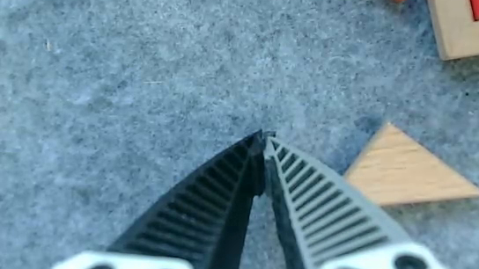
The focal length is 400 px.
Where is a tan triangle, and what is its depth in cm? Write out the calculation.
Location: (404, 172)
Opposite edges: (399, 204), (435, 155)
Apparent size = sqrt((435 - 399)^2 + (204 - 155)^2) = 61 px
True size: about 1.7 cm
Depth = focal length * true size / apparent size = 400 * 1.7 / 61 = 11.1 cm
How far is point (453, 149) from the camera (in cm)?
12.0
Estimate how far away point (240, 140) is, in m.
0.122
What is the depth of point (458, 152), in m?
0.120
